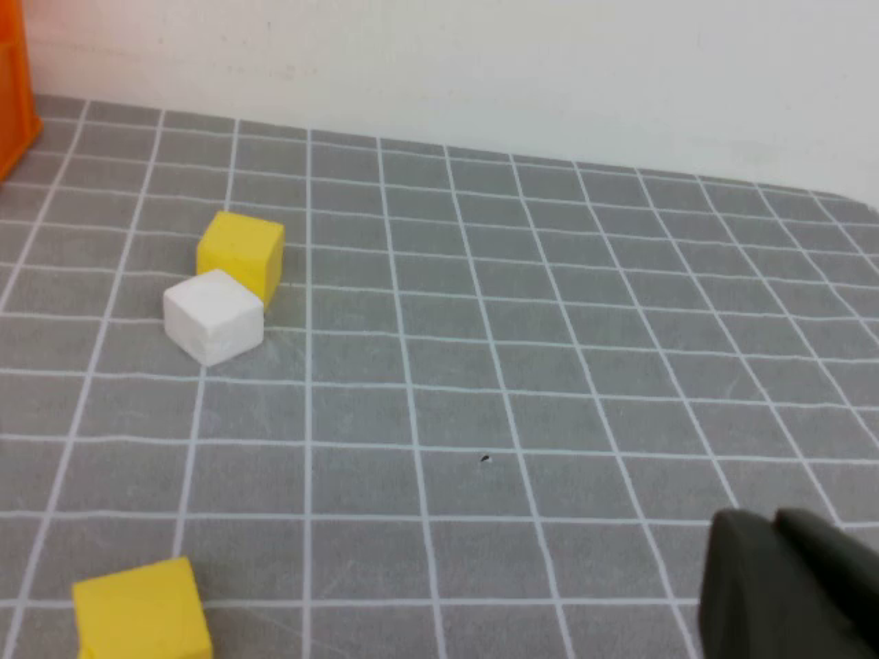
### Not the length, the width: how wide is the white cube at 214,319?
~4.7 cm.

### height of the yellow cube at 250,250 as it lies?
~3.6 cm.

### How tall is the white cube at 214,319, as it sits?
~3.0 cm.

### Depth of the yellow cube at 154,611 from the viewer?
~26.3 cm.

